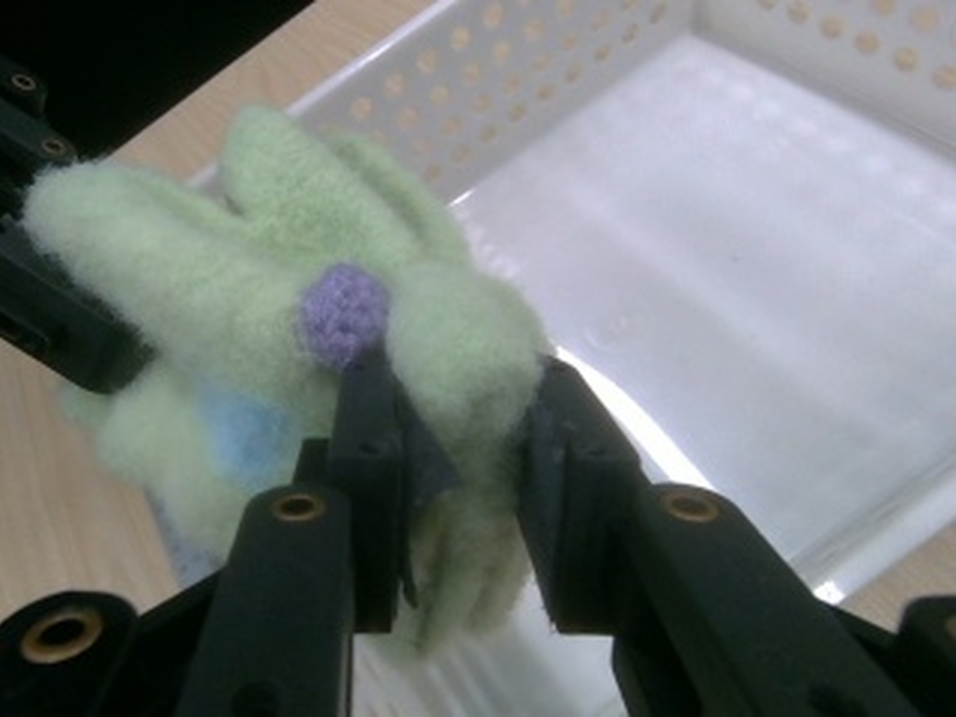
Q: A hand reaching in from which edge of the photo is less likely to knock the plush at (276, 276), left or right?
A: right
Q: Taking x to grow rightward, would the offset dx = x_centre - x_object for the plush at (276, 276) be negative or positive?
A: positive
